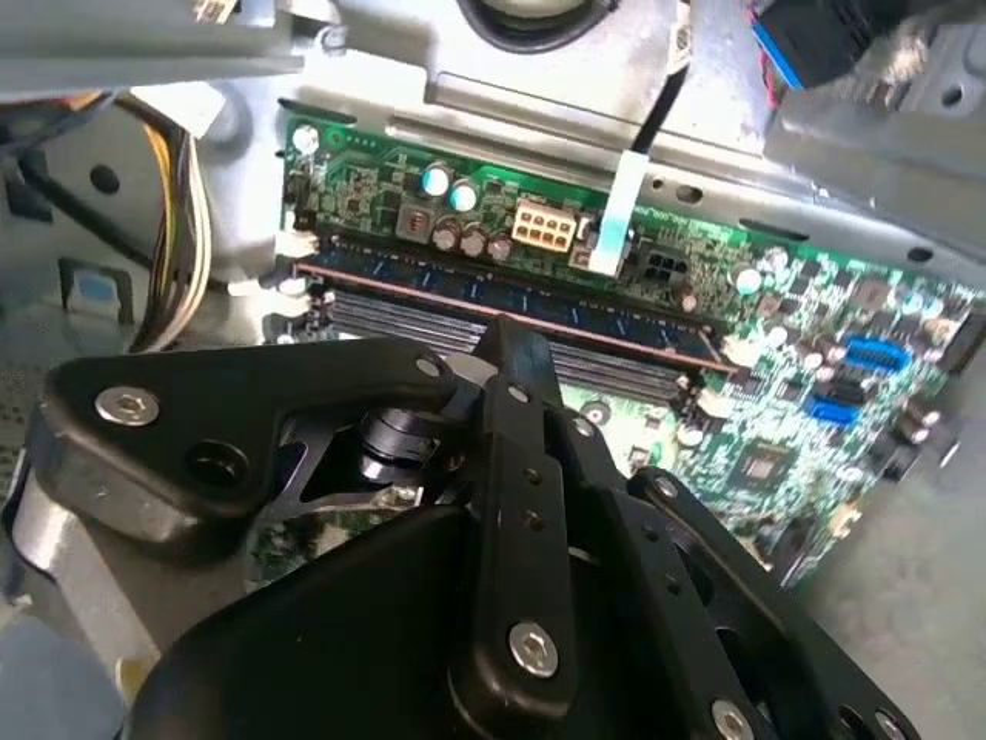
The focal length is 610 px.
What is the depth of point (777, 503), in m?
0.251
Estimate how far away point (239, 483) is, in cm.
6.9
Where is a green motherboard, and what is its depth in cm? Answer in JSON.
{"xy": [806, 358], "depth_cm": 20.9}
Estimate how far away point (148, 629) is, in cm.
5.9
